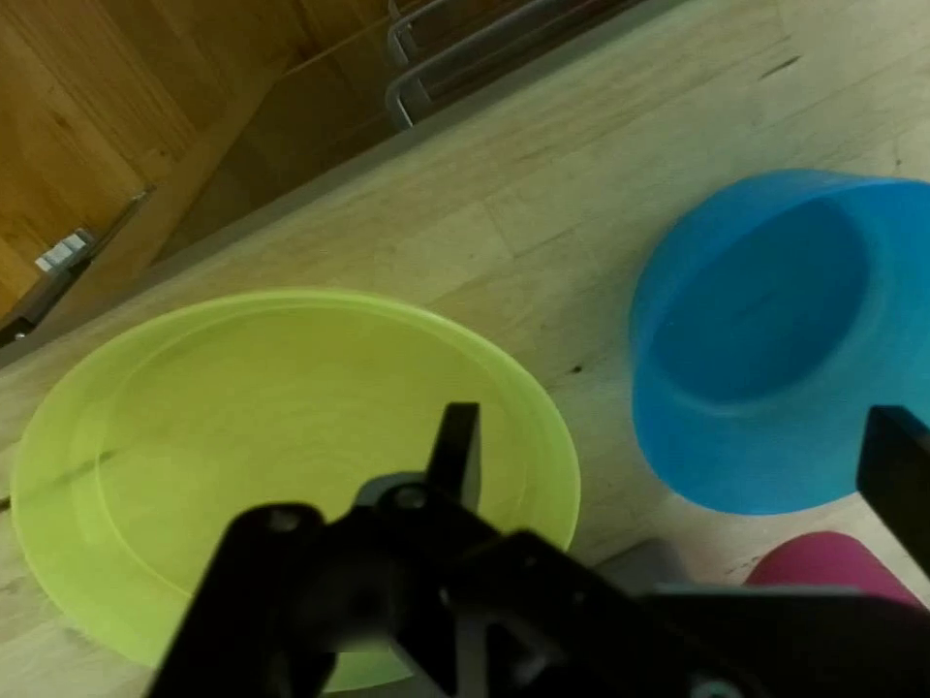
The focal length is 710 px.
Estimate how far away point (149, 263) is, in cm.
37.4
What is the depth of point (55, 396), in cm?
20.3
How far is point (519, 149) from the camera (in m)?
0.212
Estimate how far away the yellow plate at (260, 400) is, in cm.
22.4
